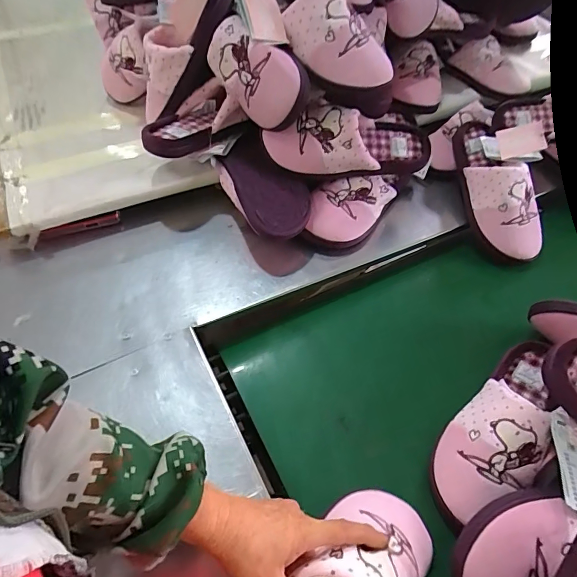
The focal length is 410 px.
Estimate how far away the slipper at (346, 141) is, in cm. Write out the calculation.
Edge pixels: (262, 141), (429, 142)
Actual span across the line of sight ~ 23.1 cm
Span in the image = sqrt((429 - 262)**2 + (142 - 141)**2) = 167 px
Distance = focal length * actual span / span in the image = 410 * 23.1 / 167 = 56.7 cm
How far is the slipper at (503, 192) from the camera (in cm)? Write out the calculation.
Edge pixels: (483, 123), (513, 262)
Actual span across the line of sight ~ 21.2 cm
Span in the image = sqrt((513 - 483)**2 + (262 - 123)**2) = 142 px
Distance = focal length * actual span / span in the image = 410 * 21.2 / 142 = 61.2 cm
